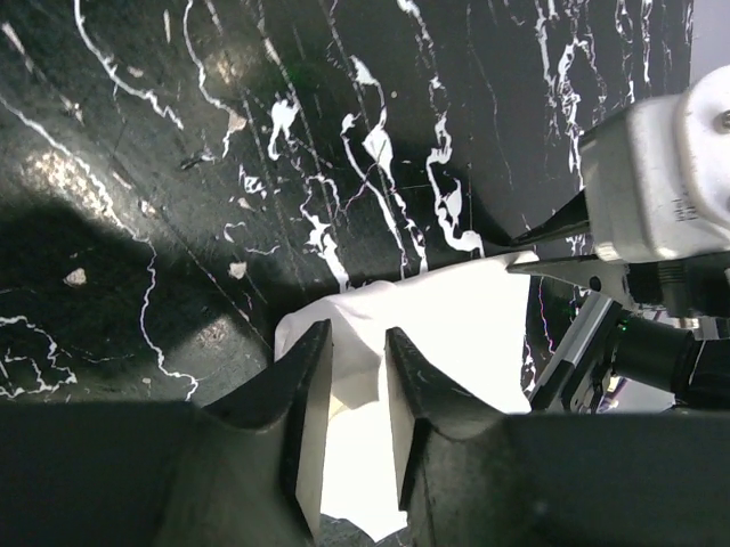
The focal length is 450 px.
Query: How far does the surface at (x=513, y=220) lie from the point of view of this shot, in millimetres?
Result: About 278 millimetres
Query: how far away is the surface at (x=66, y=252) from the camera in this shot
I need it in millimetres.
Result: About 119 millimetres
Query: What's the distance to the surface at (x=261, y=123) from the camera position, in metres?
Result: About 0.150 metres
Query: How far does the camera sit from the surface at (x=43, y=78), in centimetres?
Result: About 10.8 centimetres
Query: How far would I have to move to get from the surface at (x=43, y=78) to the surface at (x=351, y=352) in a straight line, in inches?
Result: About 5.0 inches
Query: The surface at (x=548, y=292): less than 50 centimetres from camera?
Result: Yes
